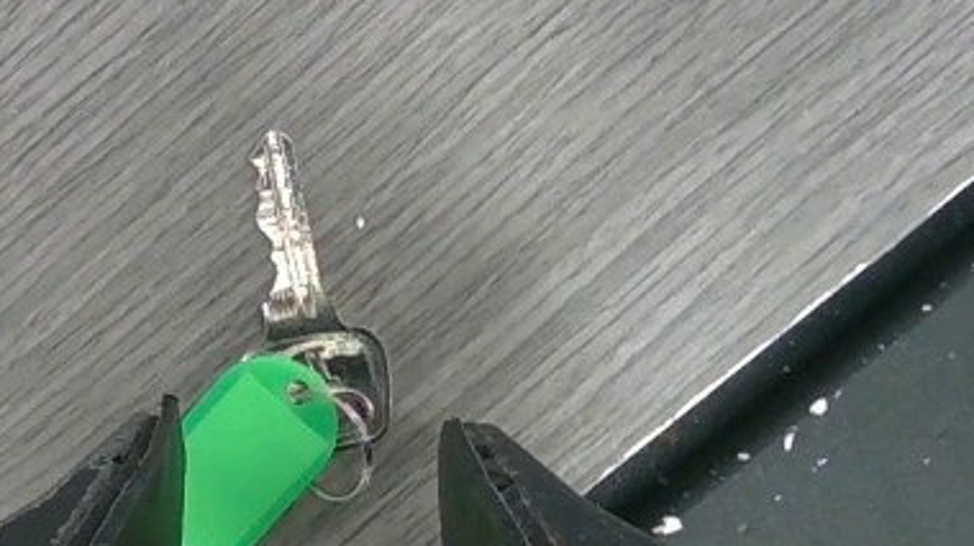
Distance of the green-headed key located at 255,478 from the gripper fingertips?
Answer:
1.2 cm
